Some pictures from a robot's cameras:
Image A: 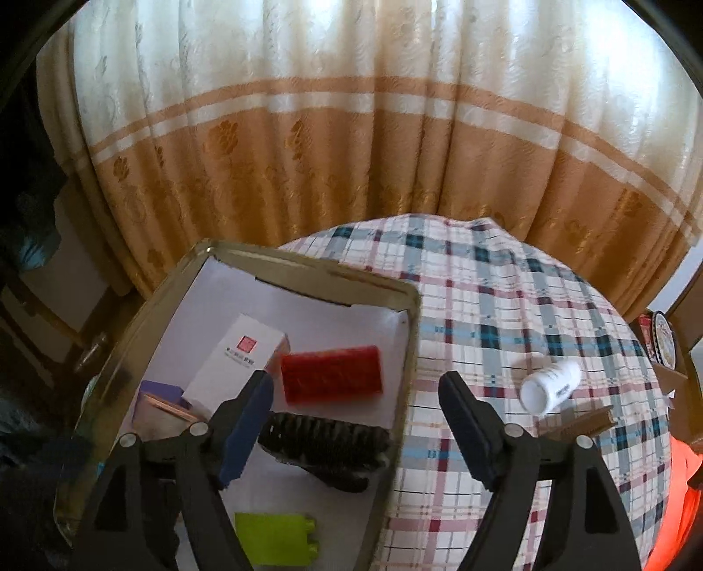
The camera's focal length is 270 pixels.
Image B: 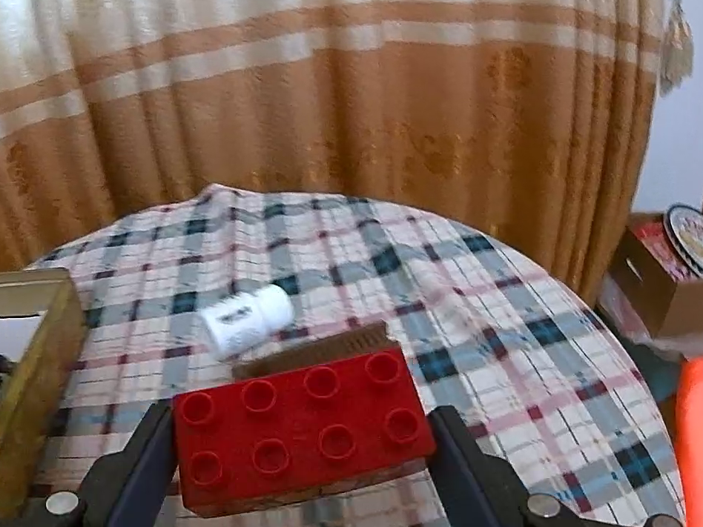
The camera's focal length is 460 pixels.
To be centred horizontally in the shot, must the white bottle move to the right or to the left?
right

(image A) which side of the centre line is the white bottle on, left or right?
right

